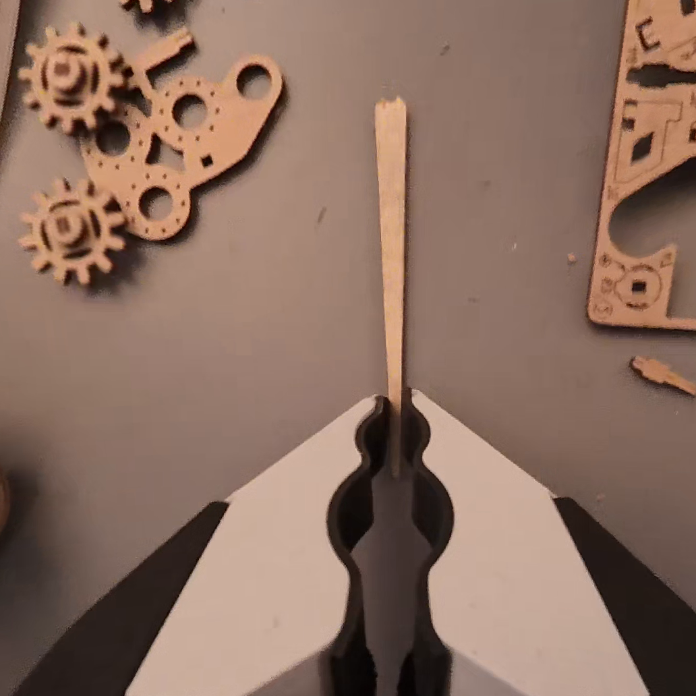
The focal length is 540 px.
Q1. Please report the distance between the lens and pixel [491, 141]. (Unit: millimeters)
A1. 162

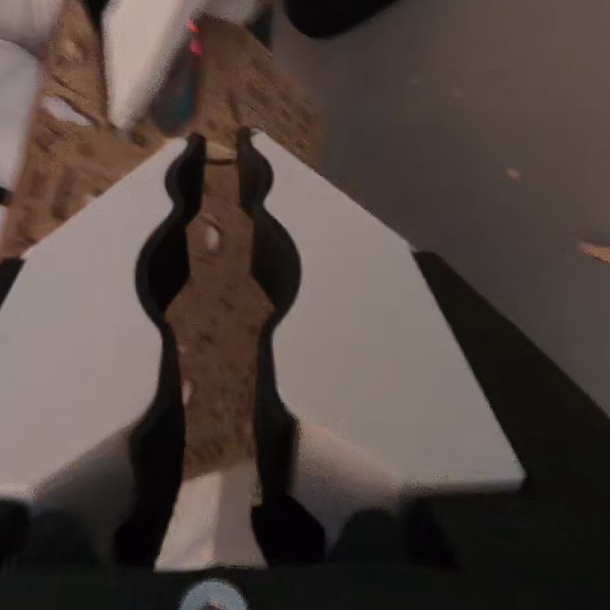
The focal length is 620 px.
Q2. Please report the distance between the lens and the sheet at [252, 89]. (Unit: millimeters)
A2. 222

